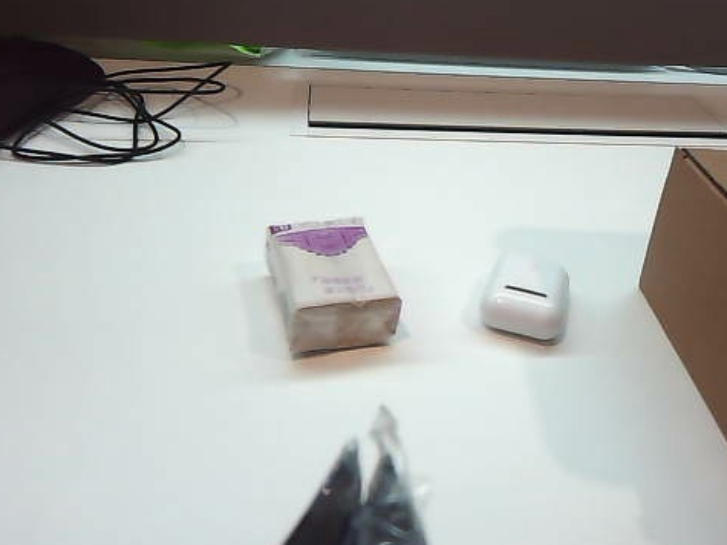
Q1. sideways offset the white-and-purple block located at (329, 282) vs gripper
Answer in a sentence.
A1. That's 1.7 inches left.

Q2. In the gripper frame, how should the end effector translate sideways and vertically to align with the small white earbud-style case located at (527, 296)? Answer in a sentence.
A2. To center the small white earbud-style case located at (527, 296) on the tool axis, the gripper moves 2.0 inches right and 5.0 inches down.

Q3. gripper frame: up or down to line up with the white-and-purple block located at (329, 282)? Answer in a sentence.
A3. In the gripper frame, pointing straight at the white-and-purple block located at (329, 282) requires the gripper to move down.

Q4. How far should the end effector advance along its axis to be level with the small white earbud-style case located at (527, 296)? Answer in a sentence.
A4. It's 8.3 inches.

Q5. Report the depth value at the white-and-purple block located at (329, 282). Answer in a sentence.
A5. It's roughly 12.8 inches from the lens.

